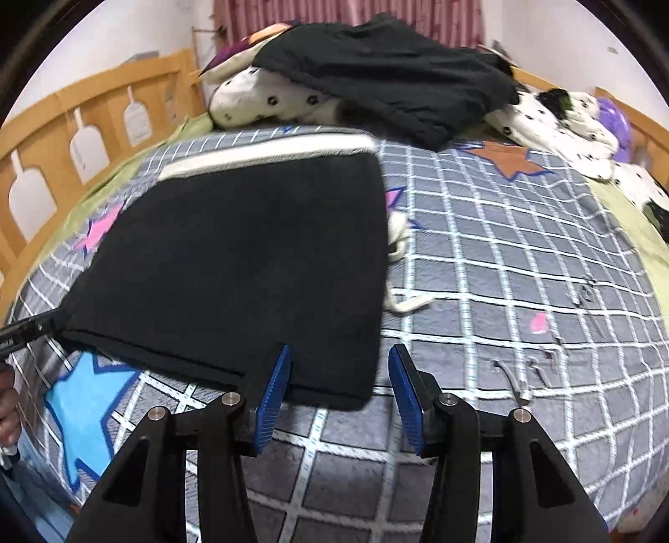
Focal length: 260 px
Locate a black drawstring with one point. Not in the image.
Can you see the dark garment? Yes.
